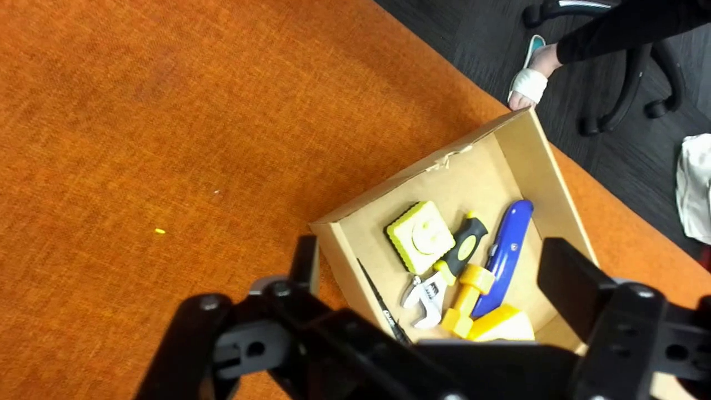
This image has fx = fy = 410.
### Taking depth into account, what's the distance between point (x=631, y=216) and point (x=665, y=115) in millimeters?
Point (x=631, y=216) and point (x=665, y=115) sit about 1189 millimetres from each other.

### depth of point (x=665, y=115)
Give it in millimeters.
Point (x=665, y=115) is at a depth of 1465 millimetres.

### is point (x=382, y=221) closer than 700 millimetres to the camera
Reply YES or NO.
YES

### How far back from the lens is point (x=630, y=376) in millimeters?
The photo places point (x=630, y=376) at a depth of 76 millimetres.

### What's the depth of point (x=617, y=146) in this frame in millimeters?
Measured from the camera, point (x=617, y=146) is 1333 millimetres away.

